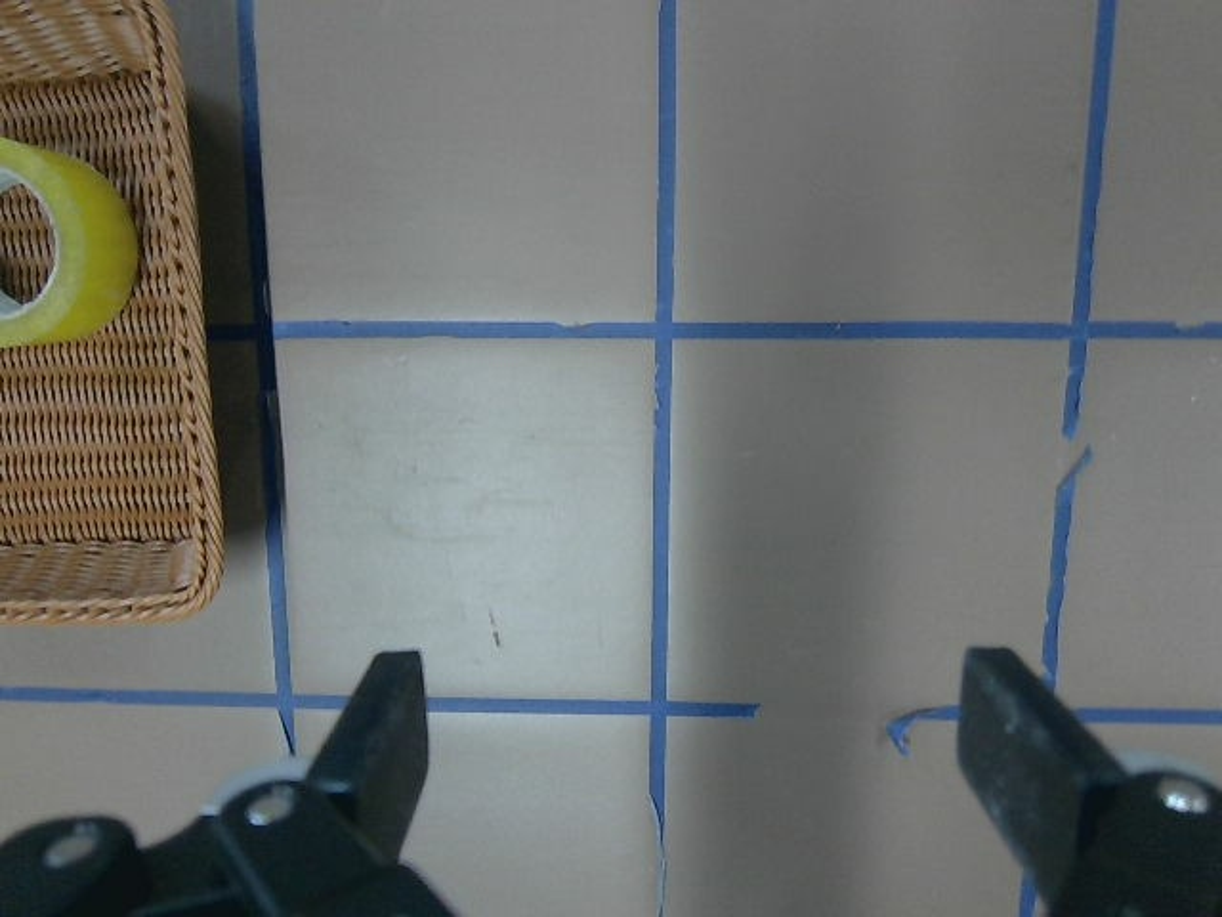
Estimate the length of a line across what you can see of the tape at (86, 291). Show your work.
Real span ≈ 9.7 cm
Opposite edges: (68, 157), (68, 339)
Span in the image = 339 - 157 = 182 px
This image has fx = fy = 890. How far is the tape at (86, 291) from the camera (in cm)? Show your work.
Depth = focal length * real span / span in the image = 890 * 9.7 / 182 = 47.4 cm
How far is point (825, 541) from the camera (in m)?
0.539
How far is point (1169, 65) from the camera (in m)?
0.483
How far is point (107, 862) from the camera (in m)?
0.091
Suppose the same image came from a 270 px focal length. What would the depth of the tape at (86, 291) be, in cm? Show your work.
Depth = focal length * real span / span in the image = 270 * 9.7 / 182 = 14.4 cm
